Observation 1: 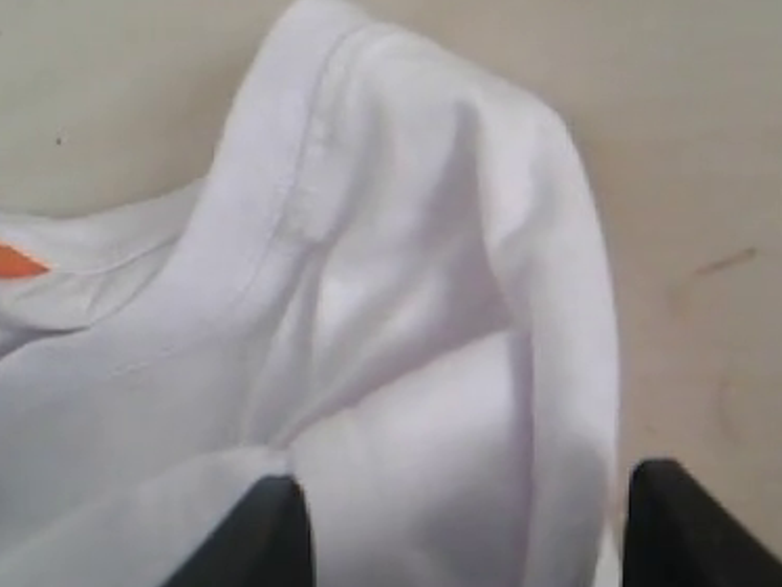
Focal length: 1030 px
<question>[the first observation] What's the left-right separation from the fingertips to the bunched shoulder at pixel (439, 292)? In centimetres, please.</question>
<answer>0.4cm to the left</answer>
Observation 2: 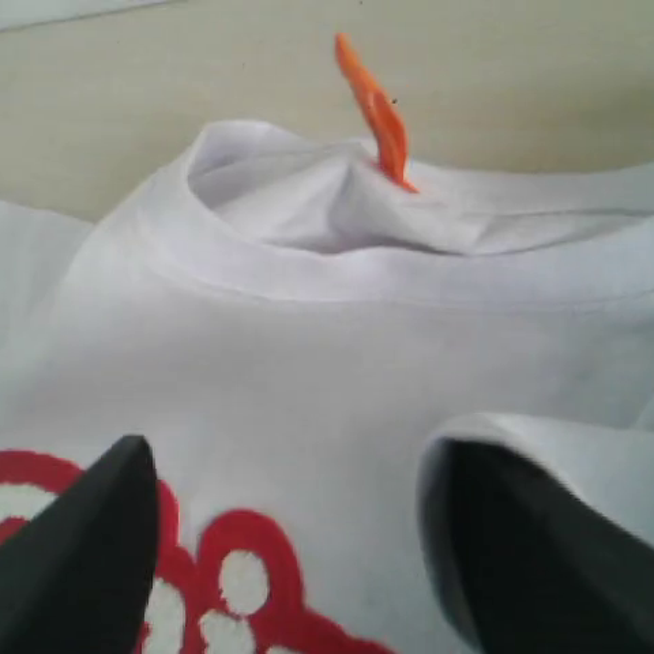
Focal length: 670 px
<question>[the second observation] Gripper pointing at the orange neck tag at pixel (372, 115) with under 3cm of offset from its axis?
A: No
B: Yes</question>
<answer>A</answer>
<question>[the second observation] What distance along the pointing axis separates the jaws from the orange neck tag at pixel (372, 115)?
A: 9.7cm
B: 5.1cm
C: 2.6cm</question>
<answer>B</answer>
